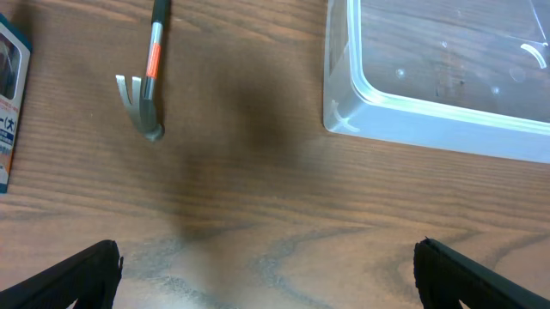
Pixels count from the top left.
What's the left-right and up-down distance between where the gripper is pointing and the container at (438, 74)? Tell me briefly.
That's 18.2 centimetres right and 1.7 centimetres up.
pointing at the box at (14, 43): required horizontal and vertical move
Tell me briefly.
Translate 21.2 centimetres left and 5.5 centimetres up.
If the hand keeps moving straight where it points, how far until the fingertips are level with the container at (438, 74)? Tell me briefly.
I'd say 24.9 centimetres.
